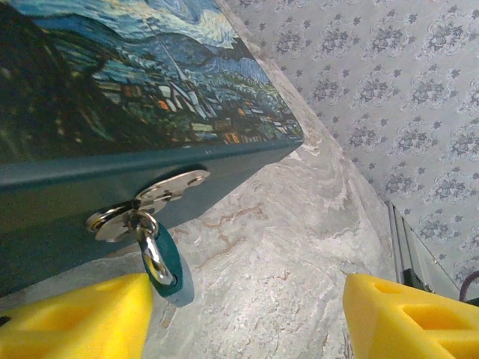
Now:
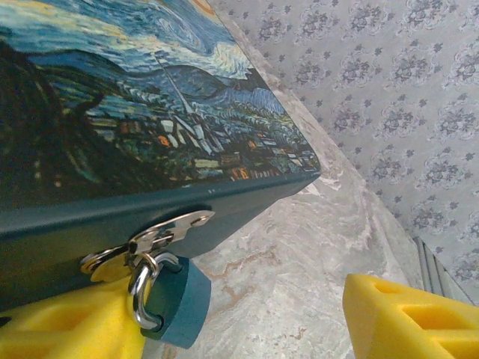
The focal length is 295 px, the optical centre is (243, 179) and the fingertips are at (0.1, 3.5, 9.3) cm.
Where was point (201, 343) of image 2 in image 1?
[204, 279]
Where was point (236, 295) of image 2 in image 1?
[230, 242]
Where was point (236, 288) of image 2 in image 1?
[230, 236]
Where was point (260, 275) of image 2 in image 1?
[250, 227]
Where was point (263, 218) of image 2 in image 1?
[251, 179]
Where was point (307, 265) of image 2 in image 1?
[291, 221]
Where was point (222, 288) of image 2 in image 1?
[218, 236]
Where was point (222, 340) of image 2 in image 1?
[221, 278]
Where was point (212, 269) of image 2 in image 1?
[208, 220]
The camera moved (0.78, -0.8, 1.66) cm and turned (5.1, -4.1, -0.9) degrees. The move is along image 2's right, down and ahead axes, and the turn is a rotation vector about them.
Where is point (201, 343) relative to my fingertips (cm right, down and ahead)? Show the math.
Same point in image 1: (204, 279)
Lens distortion: small
With the camera's turn undone = (204, 279) rotated by (-5.1, 4.1, 0.9) degrees = (223, 308)
Parallax in y = 308 - 343 = -35 px
Pixels from centre = 308 - 179 = 129 px
Depth = (focal length * move down - pixels from centre * move ahead) / parallax = (295 * (-0.8) - 129 * 1.66) / (-35) = (-236 - 214.14) / (-35) = -450.14 / (-35) = 12.9 cm
Right of the camera = (x - centre x) * depth / focal length = (201 - 243) * 12.9 / 295 = -1.8 cm
Down from the camera = (y - centre y) * depth / focal length = (343 - 179) * 12.9 / 295 = 7.2 cm
From the fingertips = (right, down, depth) - fingertips = (-1.8, 7.2, 12.9) - (0.1, 3.5, 9.3) = (-1.9, 3.7, 3.6) cm
If I closed now, would that point be between the fingertips? no
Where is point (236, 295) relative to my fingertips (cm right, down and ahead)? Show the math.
Same point in image 1: (230, 242)
Lens distortion: small
With the camera's turn undone = (230, 242) rotated by (-5.1, 4.1, 0.9) degrees = (250, 270)
Parallax in y = 270 - 295 = -25 px
Pixels from centre = 270 - 179 = 91 px
Depth = (focal length * move down - pixels from centre * move ahead) / parallax = (295 * (-0.8) - 91 * 1.66) / (-25) = (-236 - 151.06) / (-25) = -387.06 / (-25) = 15.5 cm
Right of the camera = (x - centre x) * depth / focal length = (236 - 243) * 15.5 / 295 = -0.4 cm
Down from the camera = (y - centre y) * depth / focal length = (295 - 179) * 15.5 / 295 = 6.1 cm
From the fingertips = (right, down, depth) - fingertips = (-0.4, 6.1, 15.5) - (0.1, 3.5, 9.3) = (-0.5, 2.6, 6.2) cm
If I closed now, would that point be between the fingertips? no
